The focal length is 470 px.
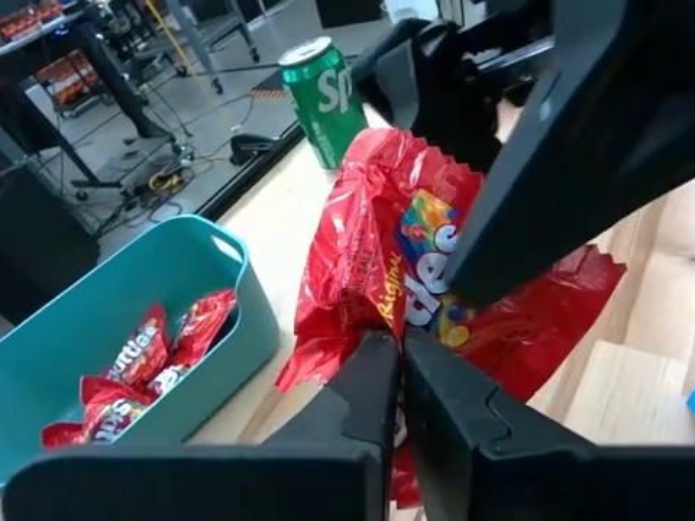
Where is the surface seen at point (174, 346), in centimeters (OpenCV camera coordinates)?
(-13.2, 6.6, 36.0)

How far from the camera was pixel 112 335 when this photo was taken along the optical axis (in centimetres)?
38.5

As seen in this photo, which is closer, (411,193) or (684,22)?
(684,22)

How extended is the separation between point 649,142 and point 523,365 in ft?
0.186

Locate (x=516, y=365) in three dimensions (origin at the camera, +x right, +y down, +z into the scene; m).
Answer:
(0.040, 0.025, 0.111)

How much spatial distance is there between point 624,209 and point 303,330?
7.7 centimetres

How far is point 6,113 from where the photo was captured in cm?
274.5

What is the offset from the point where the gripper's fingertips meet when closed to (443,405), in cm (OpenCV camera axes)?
(0.2, 0.2, -4.0)

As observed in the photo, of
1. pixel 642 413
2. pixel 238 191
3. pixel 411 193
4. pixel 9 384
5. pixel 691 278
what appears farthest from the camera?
pixel 238 191

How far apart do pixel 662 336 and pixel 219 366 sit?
259mm

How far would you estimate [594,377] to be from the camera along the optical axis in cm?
24.4

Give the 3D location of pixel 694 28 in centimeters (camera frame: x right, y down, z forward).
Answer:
(6.6, -4.5, 8.8)

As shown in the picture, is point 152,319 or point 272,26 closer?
point 152,319

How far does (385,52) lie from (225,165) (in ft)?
9.330

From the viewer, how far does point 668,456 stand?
0.034 m

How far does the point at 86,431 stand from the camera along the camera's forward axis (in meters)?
0.311

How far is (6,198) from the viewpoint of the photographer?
2.098m

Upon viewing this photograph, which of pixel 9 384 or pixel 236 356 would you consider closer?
pixel 236 356

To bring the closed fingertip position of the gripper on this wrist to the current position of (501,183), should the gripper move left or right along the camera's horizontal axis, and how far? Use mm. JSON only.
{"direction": "right", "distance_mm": 20}

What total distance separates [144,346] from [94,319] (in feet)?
0.172

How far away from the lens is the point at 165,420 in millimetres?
290

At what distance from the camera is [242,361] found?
0.316m

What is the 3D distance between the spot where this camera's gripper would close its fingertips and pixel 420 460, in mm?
29

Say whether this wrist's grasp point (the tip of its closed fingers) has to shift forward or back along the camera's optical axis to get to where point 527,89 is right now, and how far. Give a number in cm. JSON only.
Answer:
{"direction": "forward", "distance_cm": 4.5}

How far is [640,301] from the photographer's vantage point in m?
0.266

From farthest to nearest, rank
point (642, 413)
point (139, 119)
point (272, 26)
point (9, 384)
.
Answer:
point (272, 26) → point (139, 119) → point (9, 384) → point (642, 413)

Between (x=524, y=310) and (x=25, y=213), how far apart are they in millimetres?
2575
